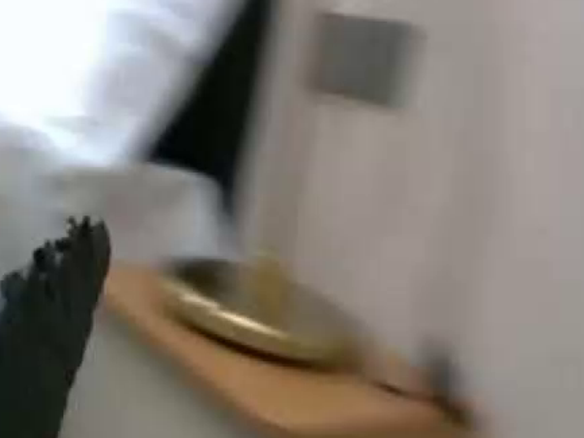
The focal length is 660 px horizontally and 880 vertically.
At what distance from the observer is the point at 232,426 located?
58.1 cm

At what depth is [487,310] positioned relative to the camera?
0.769 meters

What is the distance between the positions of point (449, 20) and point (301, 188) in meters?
0.291

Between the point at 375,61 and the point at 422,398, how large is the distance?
366 millimetres

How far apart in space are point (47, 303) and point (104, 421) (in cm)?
62.7

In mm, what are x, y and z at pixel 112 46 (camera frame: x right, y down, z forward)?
(-255, -184, 963)

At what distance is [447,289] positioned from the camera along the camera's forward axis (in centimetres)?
81.1

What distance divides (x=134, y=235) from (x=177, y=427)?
434mm

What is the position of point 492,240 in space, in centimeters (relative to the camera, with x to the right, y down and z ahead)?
(24.0, 2.0, 77.5)

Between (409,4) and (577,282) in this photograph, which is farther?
(409,4)

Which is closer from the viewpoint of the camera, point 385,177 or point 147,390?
point 147,390

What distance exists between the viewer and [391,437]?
2.222ft

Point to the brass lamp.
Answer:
[263,302]

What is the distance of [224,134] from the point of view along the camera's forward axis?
1088 millimetres

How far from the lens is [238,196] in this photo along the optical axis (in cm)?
108.3

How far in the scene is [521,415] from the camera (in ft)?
2.384

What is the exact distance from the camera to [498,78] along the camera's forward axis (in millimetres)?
792

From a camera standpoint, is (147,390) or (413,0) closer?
(147,390)
